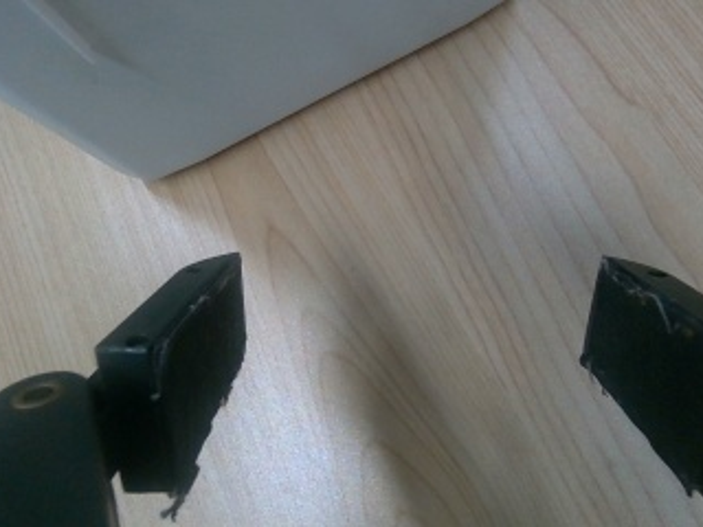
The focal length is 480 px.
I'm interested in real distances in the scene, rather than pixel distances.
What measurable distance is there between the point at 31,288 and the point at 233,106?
9.7cm

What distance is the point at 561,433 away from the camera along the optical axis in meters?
0.139

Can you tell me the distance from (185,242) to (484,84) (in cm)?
11.7

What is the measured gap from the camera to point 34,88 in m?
0.108

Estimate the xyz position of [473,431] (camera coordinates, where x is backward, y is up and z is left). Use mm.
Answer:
(-142, -51, -37)

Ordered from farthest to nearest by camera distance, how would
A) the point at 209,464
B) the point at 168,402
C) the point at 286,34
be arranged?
the point at 209,464
the point at 286,34
the point at 168,402

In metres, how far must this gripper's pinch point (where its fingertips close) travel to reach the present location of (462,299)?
0.045

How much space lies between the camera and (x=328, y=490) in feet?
0.471

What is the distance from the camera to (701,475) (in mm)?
67

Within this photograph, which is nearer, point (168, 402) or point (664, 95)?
point (168, 402)

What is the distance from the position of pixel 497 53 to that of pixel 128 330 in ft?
0.504

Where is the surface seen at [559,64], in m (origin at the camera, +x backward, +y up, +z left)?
(-0.163, 0.069, -0.073)

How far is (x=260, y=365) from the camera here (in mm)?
154

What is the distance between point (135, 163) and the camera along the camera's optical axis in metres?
0.152

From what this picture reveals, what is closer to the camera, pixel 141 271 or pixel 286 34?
pixel 286 34

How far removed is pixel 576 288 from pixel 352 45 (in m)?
0.103

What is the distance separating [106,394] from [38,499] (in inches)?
0.78

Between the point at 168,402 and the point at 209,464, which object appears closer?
the point at 168,402

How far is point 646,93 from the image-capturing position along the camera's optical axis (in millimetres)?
158

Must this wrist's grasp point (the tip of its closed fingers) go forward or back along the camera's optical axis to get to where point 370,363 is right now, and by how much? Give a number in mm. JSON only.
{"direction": "forward", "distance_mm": 38}

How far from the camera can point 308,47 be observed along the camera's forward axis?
0.452 ft

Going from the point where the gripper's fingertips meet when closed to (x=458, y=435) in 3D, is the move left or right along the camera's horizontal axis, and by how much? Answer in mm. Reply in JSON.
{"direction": "right", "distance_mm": 19}

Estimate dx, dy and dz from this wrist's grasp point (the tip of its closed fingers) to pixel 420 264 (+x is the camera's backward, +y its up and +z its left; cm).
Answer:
(-4.3, 0.6, -1.0)

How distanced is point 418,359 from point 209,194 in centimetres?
9.1

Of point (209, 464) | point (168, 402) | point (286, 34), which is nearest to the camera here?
point (168, 402)

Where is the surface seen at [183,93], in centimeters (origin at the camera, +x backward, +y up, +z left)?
(-13.1, 4.6, 4.6)

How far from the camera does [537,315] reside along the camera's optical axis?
0.147m
